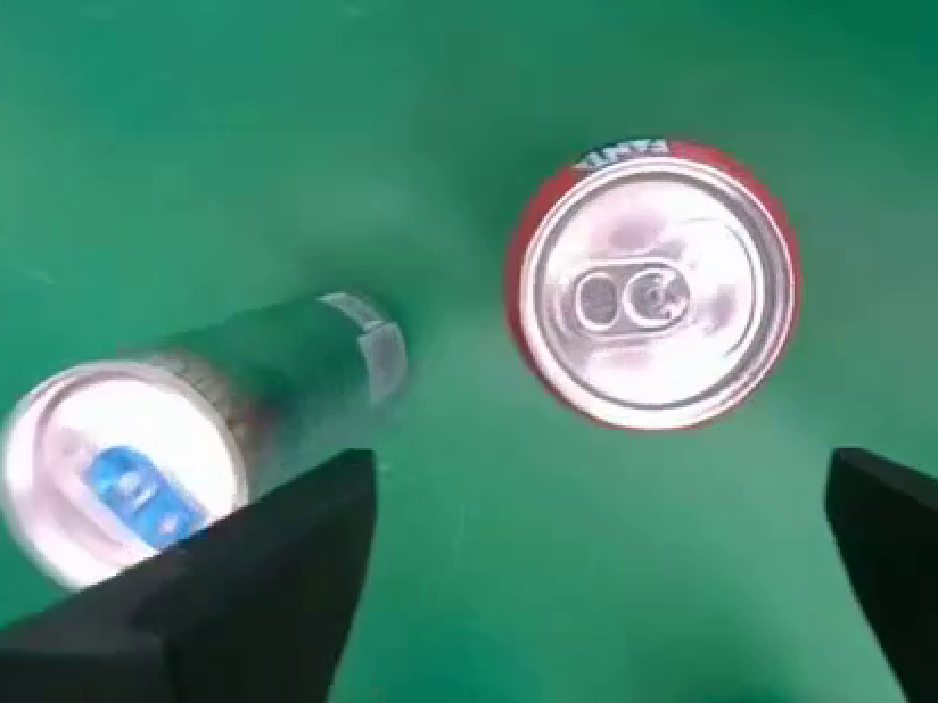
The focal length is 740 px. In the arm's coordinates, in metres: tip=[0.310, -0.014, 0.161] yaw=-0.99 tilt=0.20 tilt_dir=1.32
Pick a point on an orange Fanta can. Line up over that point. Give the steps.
Orange Fanta can: at (654, 292)
Going straight down, the gripper lands at: (630, 408)
Error right in the picture ≈ 0.005 m
Error up in the picture ≈ 0.023 m
Picture right, in the arm's axes = (cos(yaw), sin(yaw)) = (cos(-0.99), sin(-0.99)) = (0.549, -0.836)
Picture up, in the arm's axes = (-sin(yaw), cos(yaw)) = (0.836, 0.549)
Move = error right * picture right + error up * picture up = 0.005 * (0.549, -0.836) + 0.023 * (0.836, 0.549) = (0.022, 0.008) m
Goal = tip + move = (0.310, -0.014) + (0.022, 0.008) = (0.332, -0.006) m
Distance to move = sqrt(0.022^2 + 0.008^2) = 0.023 m
Already lined up (within 0.02 m)? 0.023 >= 0.02, so no
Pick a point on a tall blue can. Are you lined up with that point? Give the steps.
Tall blue can: at (133, 462)
Going straight down, the gripper lands at: (630, 408)
Error right in the picture ≈ -0.100 m
Error up in the picture ≈ -0.011 m
Picture right, in the arm's axes = (cos(yaw), sin(yaw)) = (cos(-0.99), sin(-0.99)) = (0.549, -0.836)
Picture up, in the arm's axes = (-sin(yaw), cos(yaw)) = (0.836, 0.549)
Move = error right * picture right + error up * picture up = -0.100 * (0.549, -0.836) + (-0.011) * (0.836, 0.549) = (-0.064, 0.078) m
Goal = tip + move = (0.310, -0.014) + (-0.064, 0.078) = (0.246, 0.064) m
Distance to move = sqrt((-0.064)^2 + 0.078^2) = 0.101 m
Lined up (within 0.02 m)? 0.101 >= 0.02, so no
